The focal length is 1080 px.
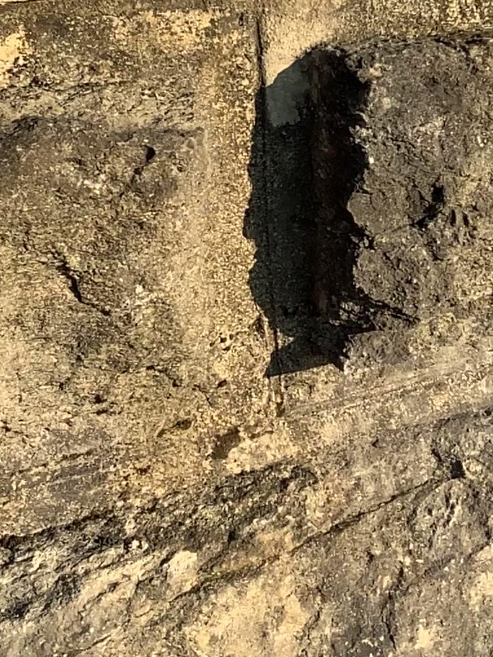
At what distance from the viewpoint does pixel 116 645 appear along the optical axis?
1.02m

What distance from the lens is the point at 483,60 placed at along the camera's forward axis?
95 centimetres

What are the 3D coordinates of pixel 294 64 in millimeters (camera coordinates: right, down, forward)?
(43, -238, 961)

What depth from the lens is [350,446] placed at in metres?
1.14

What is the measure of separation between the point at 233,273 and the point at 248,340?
0.25ft

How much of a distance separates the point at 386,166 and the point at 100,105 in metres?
0.26

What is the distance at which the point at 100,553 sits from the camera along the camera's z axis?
102 cm

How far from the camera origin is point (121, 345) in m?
0.94

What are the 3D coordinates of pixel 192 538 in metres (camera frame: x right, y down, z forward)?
(-0.05, 0.20, 1.05)

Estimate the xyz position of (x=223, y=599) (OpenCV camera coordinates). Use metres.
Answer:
(-0.02, 0.25, 1.05)

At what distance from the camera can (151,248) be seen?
0.86m

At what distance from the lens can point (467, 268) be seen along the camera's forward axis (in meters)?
1.02

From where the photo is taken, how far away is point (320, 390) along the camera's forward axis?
1.12m

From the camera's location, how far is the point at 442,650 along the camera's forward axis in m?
1.20
